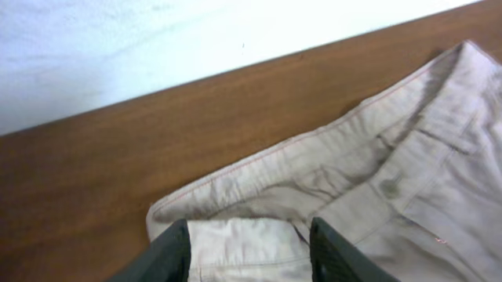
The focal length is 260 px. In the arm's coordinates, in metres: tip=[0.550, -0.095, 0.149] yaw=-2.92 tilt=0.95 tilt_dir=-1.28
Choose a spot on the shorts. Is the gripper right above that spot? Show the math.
Shorts: at (251, 247)
Spot straight below the gripper: (266, 258)
Gap right in the image ~ -0.013 m
Gap up in the image ~ 0.010 m
Image right, in the arm's axes = (cos(yaw), sin(yaw)) = (cos(-2.92), sin(-2.92)) = (-0.976, -0.220)
Image up, in the arm's axes = (-sin(yaw), cos(yaw)) = (0.220, -0.976)
Move = gap right * image right + gap up * image up = -0.013 * (-0.976, -0.220) + 0.010 * (0.220, -0.976) = (0.015, -0.007) m
Goal = tip + move = (0.550, -0.095) + (0.015, -0.007) = (0.565, -0.102) m
Distance to move = sqrt(0.015**2 + (-0.007)**2) = 0.017 m
Lined up (within 0.02 m)? 0.017 < 0.02, so yes
